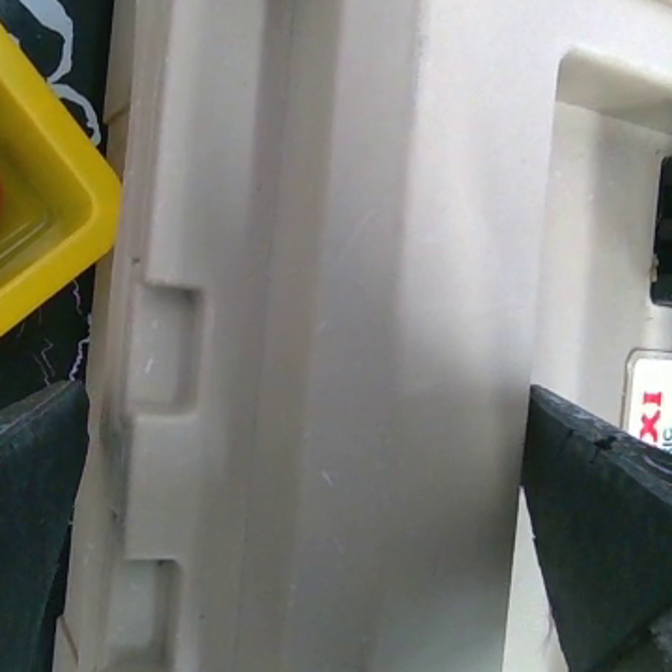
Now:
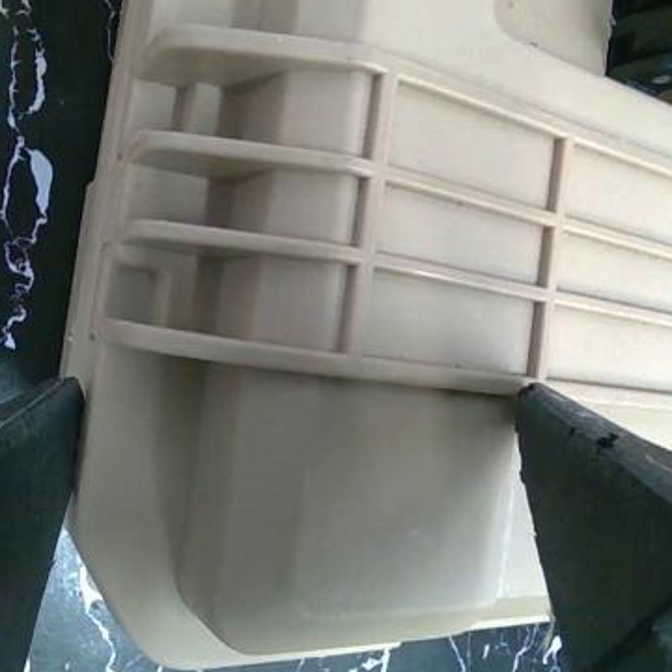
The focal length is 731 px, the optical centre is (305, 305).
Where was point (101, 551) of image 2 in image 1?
out of view
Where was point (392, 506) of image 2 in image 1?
out of view
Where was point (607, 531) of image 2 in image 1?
on the gripper
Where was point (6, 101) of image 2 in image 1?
out of view
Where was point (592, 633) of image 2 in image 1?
on the gripper
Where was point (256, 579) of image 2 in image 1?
out of view
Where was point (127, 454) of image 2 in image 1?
out of view
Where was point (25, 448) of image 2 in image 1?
on the gripper
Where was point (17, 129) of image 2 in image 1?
out of view
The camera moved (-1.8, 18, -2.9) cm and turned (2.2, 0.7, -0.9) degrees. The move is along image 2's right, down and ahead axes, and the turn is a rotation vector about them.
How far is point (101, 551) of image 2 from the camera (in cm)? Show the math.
Same point in image 1: out of view, so can't triangulate
Estimated depth ≈ 13.5 cm
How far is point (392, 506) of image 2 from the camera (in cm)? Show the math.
Same point in image 1: out of view, so can't triangulate
Estimated depth ≈ 14.0 cm
